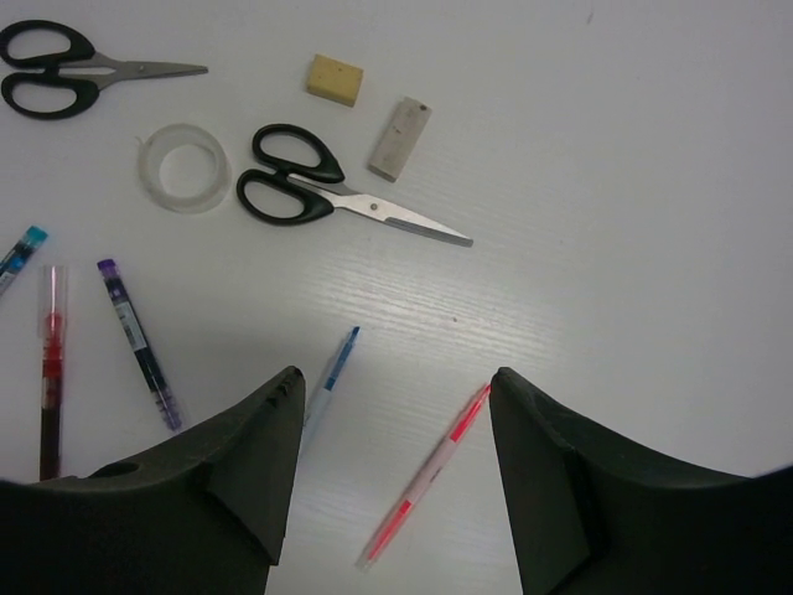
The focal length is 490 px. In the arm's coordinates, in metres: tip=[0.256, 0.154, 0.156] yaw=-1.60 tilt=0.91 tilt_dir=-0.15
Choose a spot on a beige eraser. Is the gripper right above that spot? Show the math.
Beige eraser: pixel (335, 81)
Going straight down, the gripper lands at: (360, 352)
Offset right in the image: about -0.016 m
Offset up in the image: about 0.175 m
Image right, in the arm's axes = (cos(yaw), sin(yaw)) = (cos(-1.60), sin(-1.60)) = (-0.029, -1.000)
Image up, in the arm's axes = (-sin(yaw), cos(yaw)) = (1.000, -0.029)
Move = offset right * image right + offset up * image up = -0.016 * (-0.029, -1.000) + 0.175 * (1.000, -0.029) = (0.175, 0.011) m
New position = tip + move = (0.256, 0.154) + (0.175, 0.011) = (0.431, 0.165) m
Length of the move = sqrt(0.175^2 + 0.011^2) = 0.175 m
Lined up (within 0.02 m)? 0.175 >= 0.02, so no
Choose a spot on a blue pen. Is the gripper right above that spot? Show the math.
Blue pen: pixel (317, 405)
Going straight down, the gripper lands at: (360, 352)
Offset right in the image: about -0.027 m
Offset up in the image: about -0.033 m
Image right, in the arm's axes = (cos(yaw), sin(yaw)) = (cos(-1.60), sin(-1.60)) = (-0.029, -1.000)
Image up, in the arm's axes = (-sin(yaw), cos(yaw)) = (1.000, -0.029)
Move = offset right * image right + offset up * image up = -0.027 * (-0.029, -1.000) + (-0.033) * (1.000, -0.029) = (-0.032, 0.028) m
New position = tip + move = (0.256, 0.154) + (-0.032, 0.028) = (0.224, 0.182) m
Length of the move = sqrt((-0.032)^2 + 0.028^2) = 0.043 m
Lined up (within 0.02 m)? 0.043 >= 0.02, so no
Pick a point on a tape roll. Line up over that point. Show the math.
Tape roll: pixel (171, 136)
Going straight down, the gripper lands at: (360, 352)
Offset right in the image: about -0.114 m
Offset up in the image: about 0.132 m
Image right, in the arm's axes = (cos(yaw), sin(yaw)) = (cos(-1.60), sin(-1.60)) = (-0.029, -1.000)
Image up, in the arm's axes = (-sin(yaw), cos(yaw)) = (1.000, -0.029)
Move = offset right * image right + offset up * image up = -0.114 * (-0.029, -1.000) + 0.132 * (1.000, -0.029) = (0.135, 0.110) m
New position = tip + move = (0.256, 0.154) + (0.135, 0.110) = (0.391, 0.264) m
Length of the move = sqrt(0.135^2 + 0.110^2) = 0.174 m
Lined up to begin with (within 0.02 m)? 0.174 >= 0.02, so no
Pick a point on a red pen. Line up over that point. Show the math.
Red pen: pixel (53, 275)
Going straight down, the gripper lands at: (360, 352)
Offset right in the image: about -0.183 m
Offset up in the image: about 0.050 m
Image right, in the arm's axes = (cos(yaw), sin(yaw)) = (cos(-1.60), sin(-1.60)) = (-0.029, -1.000)
Image up, in the arm's axes = (-sin(yaw), cos(yaw)) = (1.000, -0.029)
Move = offset right * image right + offset up * image up = -0.183 * (-0.029, -1.000) + 0.050 * (1.000, -0.029) = (0.055, 0.182) m
New position = tip + move = (0.256, 0.154) + (0.055, 0.182) = (0.311, 0.336) m
Length of the move = sqrt(0.055^2 + 0.182^2) = 0.190 m
Lined up to begin with (within 0.02 m)? 0.190 >= 0.02, so no
